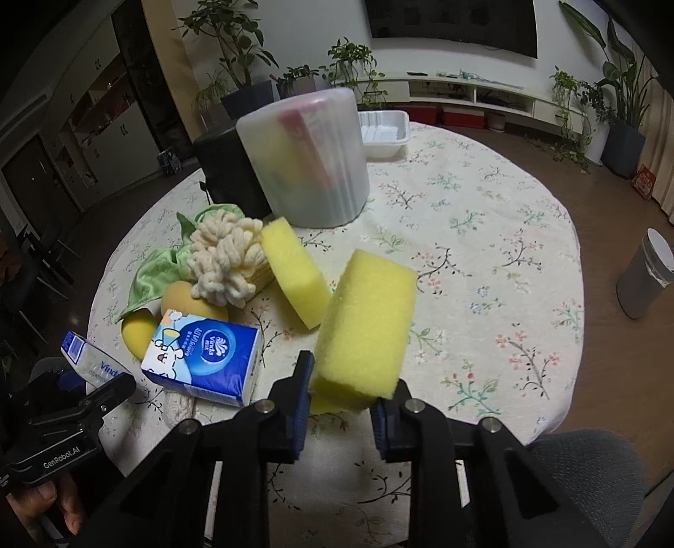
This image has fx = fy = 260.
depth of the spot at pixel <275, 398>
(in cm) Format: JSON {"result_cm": 8.1}
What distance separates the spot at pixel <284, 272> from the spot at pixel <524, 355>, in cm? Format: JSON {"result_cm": 16.9}
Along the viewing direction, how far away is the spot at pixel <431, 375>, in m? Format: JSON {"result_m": 0.148}
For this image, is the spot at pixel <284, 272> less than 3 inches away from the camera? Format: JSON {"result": false}
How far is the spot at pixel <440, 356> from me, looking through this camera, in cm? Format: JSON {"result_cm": 15.4}
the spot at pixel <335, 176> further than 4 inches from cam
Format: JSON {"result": true}
